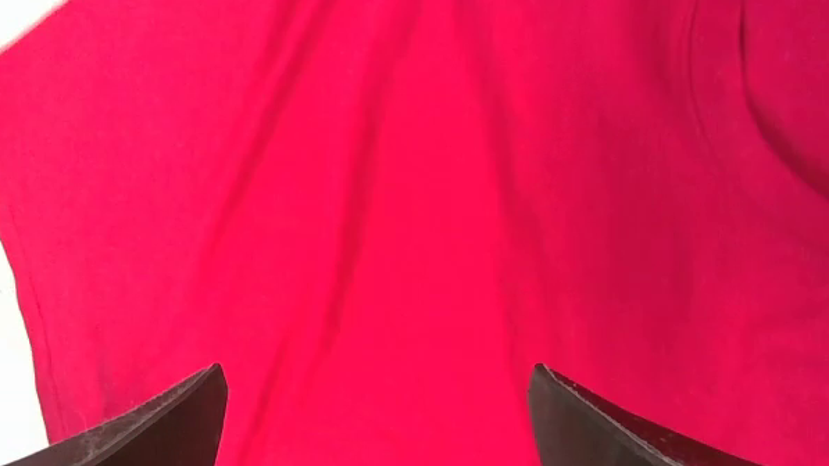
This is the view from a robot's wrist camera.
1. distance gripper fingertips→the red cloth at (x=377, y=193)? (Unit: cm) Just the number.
15.8
